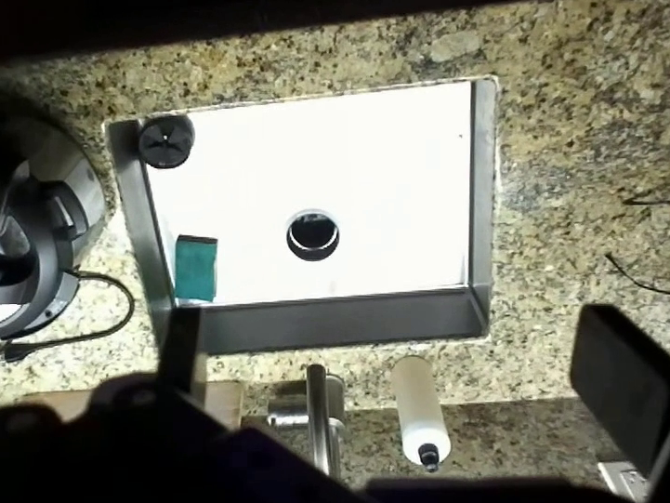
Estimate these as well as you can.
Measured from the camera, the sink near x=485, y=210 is 1038 mm away.
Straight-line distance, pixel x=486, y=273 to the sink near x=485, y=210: 98 mm.
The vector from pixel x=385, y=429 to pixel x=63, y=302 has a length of 544 mm.
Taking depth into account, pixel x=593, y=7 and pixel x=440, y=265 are 480 mm apart.
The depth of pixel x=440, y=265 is 1204 mm.
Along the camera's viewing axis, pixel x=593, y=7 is 872 mm out.
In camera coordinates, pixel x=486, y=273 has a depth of 1063 mm.
